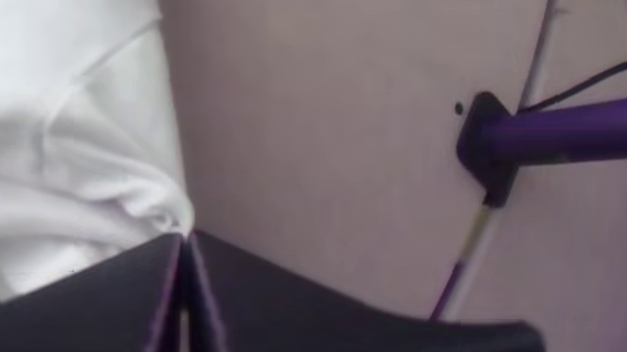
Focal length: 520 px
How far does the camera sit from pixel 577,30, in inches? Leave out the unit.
14.3

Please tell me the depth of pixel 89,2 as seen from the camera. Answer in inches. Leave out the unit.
5.3

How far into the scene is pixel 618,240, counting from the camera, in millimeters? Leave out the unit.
397

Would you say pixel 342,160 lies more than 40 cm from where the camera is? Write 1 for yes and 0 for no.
0

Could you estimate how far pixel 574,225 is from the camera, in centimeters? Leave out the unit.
35.3

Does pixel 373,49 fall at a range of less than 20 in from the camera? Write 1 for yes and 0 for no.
1

